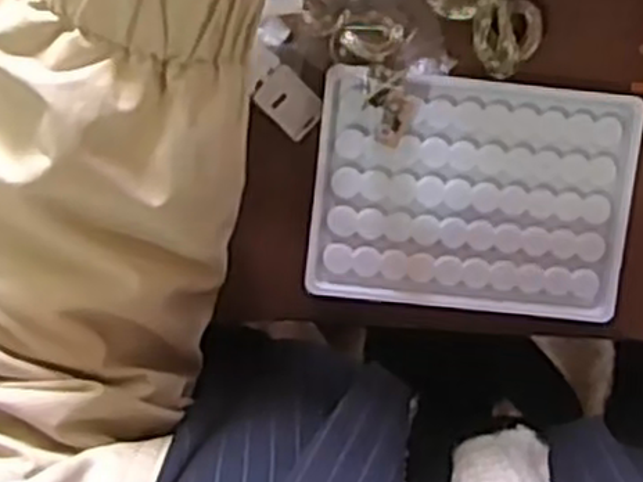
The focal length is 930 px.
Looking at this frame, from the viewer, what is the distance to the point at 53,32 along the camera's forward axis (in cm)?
26.9

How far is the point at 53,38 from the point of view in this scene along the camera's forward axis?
0.269m

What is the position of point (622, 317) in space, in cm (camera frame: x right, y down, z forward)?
(12.8, 3.3, 38.9)

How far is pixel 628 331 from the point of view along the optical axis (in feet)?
1.278

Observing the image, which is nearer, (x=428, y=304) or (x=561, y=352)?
(x=428, y=304)

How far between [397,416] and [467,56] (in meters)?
0.150

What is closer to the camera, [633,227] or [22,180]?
[22,180]

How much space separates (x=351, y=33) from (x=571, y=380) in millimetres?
206

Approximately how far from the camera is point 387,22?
369 millimetres

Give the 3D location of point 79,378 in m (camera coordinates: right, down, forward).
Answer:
(-0.082, 0.047, 0.318)

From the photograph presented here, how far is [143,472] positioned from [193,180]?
95 millimetres

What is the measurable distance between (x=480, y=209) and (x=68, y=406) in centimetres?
18.2

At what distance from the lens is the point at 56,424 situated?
0.305 metres

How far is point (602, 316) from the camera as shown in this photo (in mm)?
387

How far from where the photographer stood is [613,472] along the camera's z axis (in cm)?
28.5

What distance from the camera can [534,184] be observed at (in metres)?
0.385

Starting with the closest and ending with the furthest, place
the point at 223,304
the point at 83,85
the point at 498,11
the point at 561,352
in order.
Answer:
the point at 83,85 < the point at 498,11 < the point at 223,304 < the point at 561,352

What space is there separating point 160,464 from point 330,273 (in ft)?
0.380

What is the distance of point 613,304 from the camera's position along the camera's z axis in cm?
38.6

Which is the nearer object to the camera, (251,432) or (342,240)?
(251,432)

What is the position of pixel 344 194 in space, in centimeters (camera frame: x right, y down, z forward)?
(1.0, -1.9, 38.5)

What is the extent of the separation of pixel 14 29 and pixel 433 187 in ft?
0.597

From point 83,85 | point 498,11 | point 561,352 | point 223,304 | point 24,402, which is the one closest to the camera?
point 83,85
